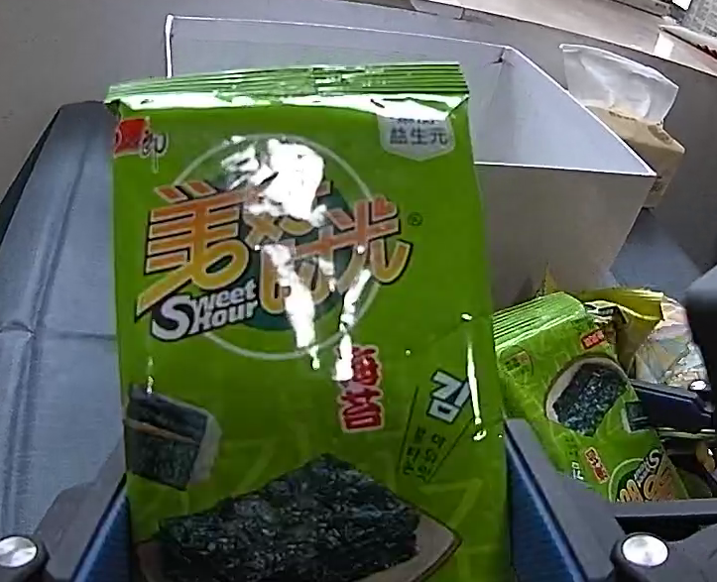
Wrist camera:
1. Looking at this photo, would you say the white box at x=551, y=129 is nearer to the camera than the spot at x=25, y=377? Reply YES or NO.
NO
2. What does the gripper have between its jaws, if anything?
A green seaweed snack packet
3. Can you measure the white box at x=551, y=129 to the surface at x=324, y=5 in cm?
23.3 cm
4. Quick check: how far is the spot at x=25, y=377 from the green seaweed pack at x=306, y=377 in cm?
24.8 cm
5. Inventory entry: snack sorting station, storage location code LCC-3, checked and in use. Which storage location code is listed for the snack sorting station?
LCC-3
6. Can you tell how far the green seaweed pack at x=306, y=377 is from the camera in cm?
10.3 cm
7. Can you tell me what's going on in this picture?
A gripper holds up a green Sweet Hour seaweed snack packet in front of an open white box, with more snack packets lying to the right on a grey-blue surface.
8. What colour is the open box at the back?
White
